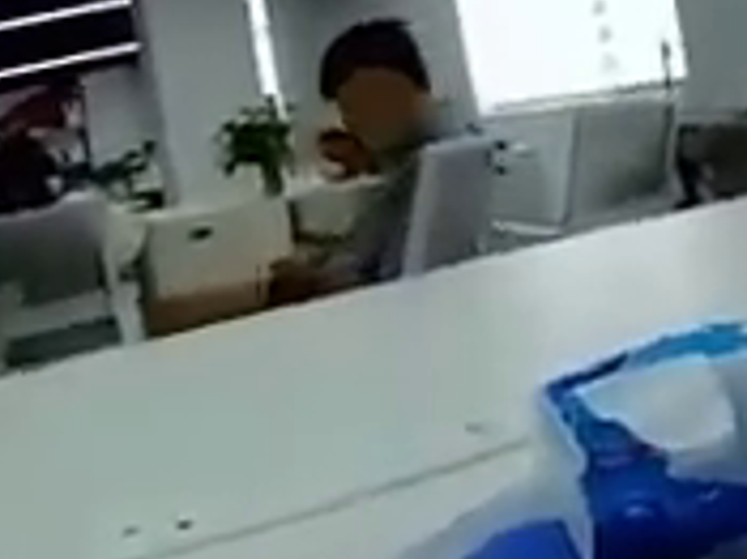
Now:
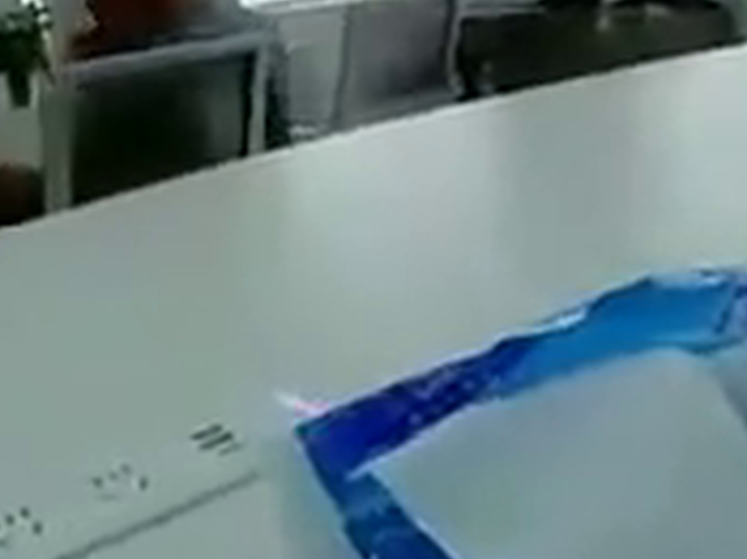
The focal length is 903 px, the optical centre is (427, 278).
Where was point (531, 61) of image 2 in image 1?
[740, 169]
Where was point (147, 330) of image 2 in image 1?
[427, 373]
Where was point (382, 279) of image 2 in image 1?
[589, 345]
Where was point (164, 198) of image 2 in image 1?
[425, 285]
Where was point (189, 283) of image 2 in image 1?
[454, 345]
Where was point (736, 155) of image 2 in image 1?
out of view
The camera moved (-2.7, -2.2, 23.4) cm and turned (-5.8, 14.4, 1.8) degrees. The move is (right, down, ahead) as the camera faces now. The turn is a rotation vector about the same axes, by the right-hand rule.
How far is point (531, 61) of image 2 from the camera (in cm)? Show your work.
Same point in image 1: (740, 169)
Lens distortion: too large to triangulate
Estimated depth ≈ 255.9 cm
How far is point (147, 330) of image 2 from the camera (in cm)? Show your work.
Same point in image 1: (427, 373)
Lens distortion: too large to triangulate
Estimated depth ≈ 47.5 cm
